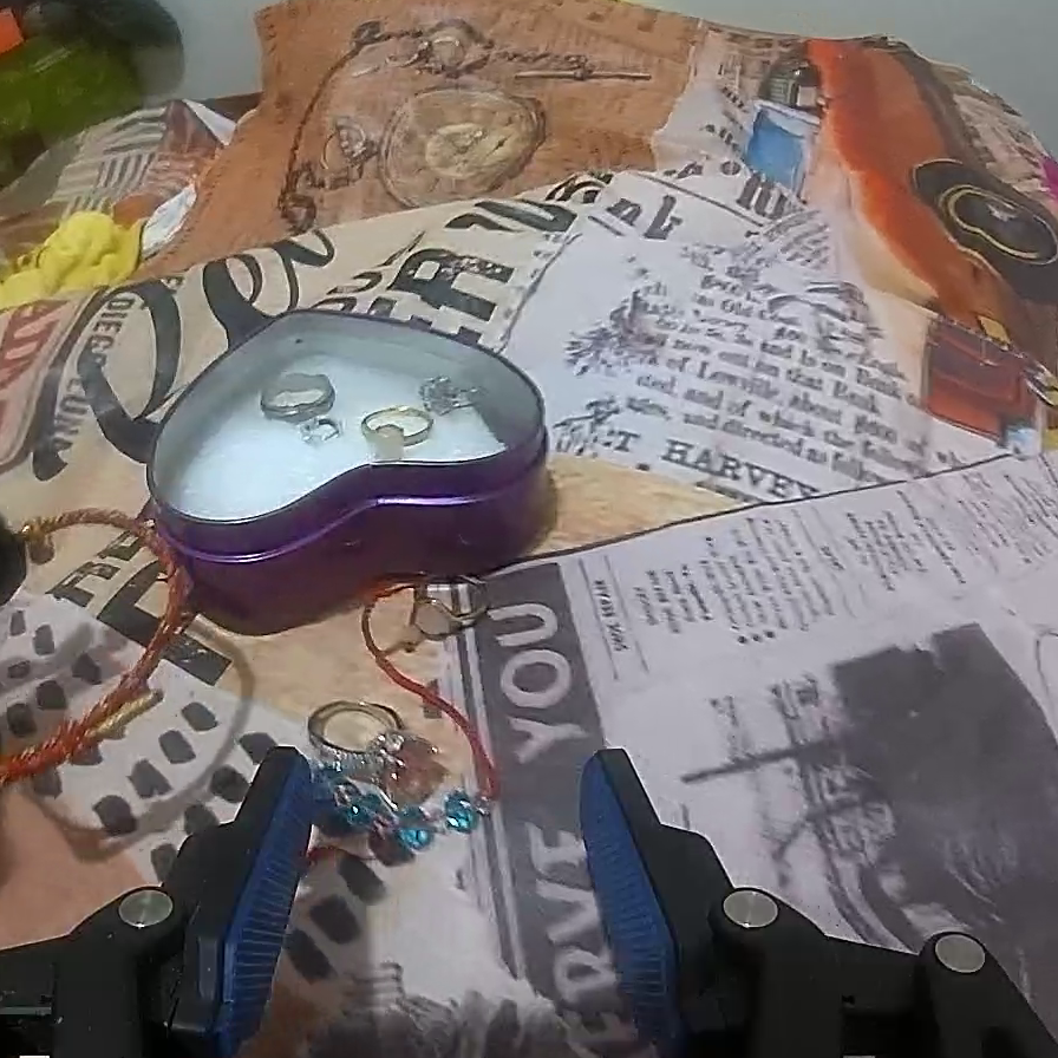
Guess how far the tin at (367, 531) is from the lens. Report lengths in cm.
17.1 centimetres

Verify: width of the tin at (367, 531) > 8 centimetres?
Yep

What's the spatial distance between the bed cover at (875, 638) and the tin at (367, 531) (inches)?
5.1 inches

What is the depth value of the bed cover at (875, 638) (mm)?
158 millimetres

